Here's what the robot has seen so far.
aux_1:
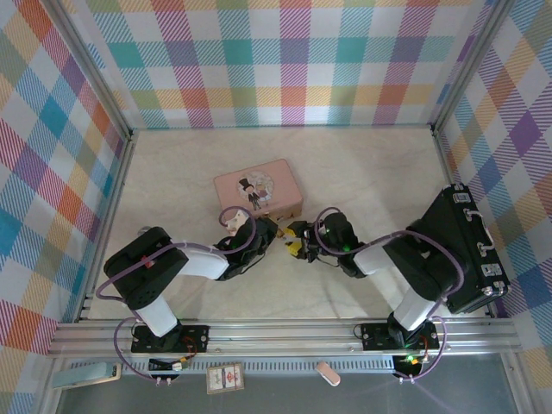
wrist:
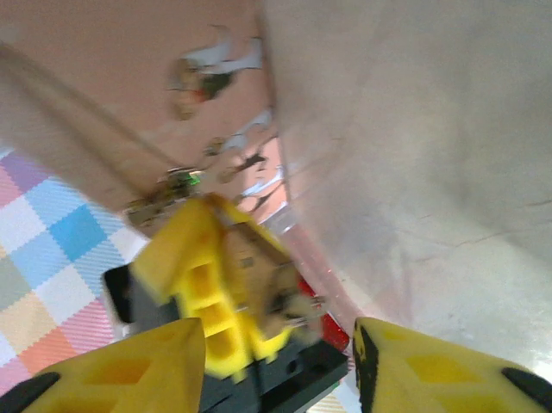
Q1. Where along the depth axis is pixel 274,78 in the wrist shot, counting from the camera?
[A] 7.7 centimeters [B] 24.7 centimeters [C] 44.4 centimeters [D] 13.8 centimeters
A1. D

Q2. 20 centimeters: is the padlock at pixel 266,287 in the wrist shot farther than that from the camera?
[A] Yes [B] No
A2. B

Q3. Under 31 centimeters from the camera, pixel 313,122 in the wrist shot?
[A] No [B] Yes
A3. B

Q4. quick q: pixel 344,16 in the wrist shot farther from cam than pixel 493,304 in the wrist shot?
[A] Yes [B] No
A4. B

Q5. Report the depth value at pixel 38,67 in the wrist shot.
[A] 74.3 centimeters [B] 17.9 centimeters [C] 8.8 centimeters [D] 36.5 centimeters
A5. C

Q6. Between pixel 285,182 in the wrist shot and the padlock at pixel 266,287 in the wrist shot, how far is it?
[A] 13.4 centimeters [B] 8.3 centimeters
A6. A

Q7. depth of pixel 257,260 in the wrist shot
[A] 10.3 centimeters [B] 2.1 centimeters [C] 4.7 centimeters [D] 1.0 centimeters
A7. A

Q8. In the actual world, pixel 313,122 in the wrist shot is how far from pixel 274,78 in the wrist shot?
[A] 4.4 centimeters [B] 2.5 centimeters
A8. B

